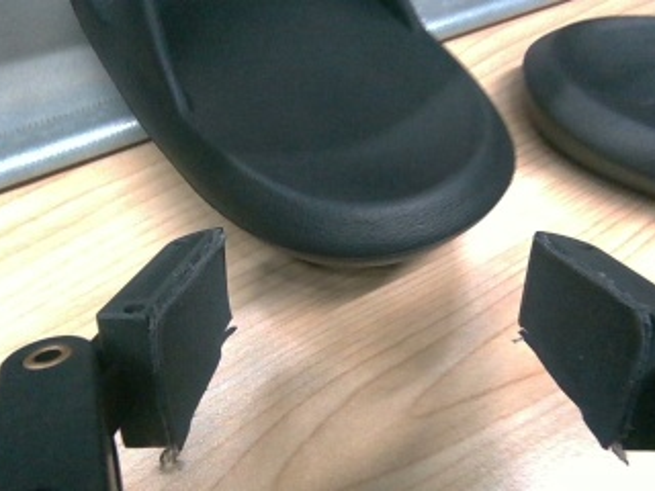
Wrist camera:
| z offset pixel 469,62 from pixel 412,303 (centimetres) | 6.7 |
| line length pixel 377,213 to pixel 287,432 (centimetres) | 6.0 |
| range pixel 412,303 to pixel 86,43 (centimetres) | 19.3 |
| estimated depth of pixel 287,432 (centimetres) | 11.3 |
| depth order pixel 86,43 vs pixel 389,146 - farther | pixel 86,43 |
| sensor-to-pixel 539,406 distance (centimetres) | 11.5 |
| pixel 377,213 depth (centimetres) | 11.3 |
